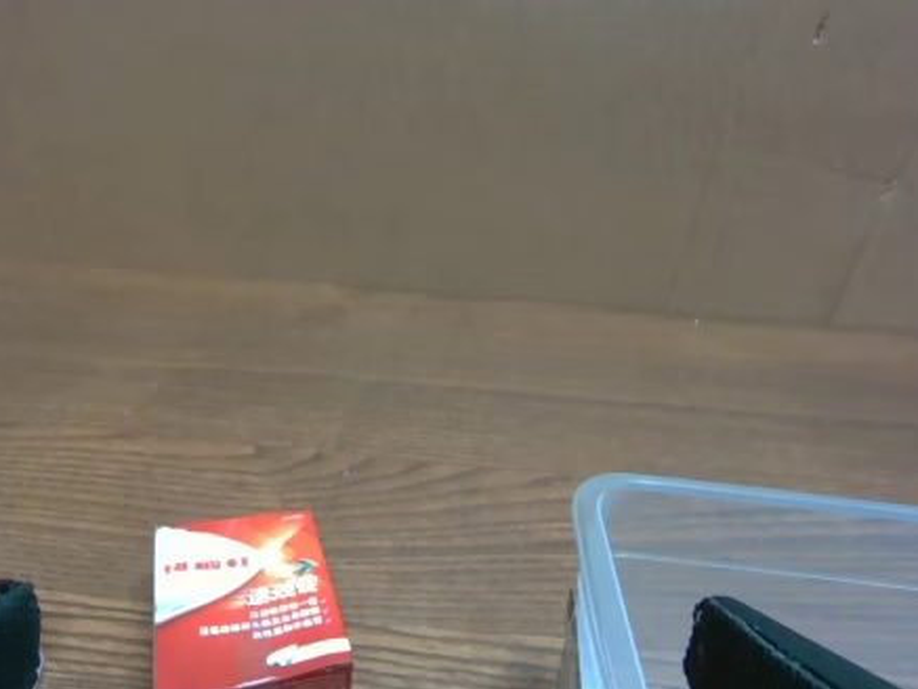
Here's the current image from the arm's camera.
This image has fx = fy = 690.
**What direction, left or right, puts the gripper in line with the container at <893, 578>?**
Right for the container at <893, 578>.

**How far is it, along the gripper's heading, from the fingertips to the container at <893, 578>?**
That'd be 117 mm.

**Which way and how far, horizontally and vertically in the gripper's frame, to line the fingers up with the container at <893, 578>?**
It's 192 mm to the right and 99 mm down.

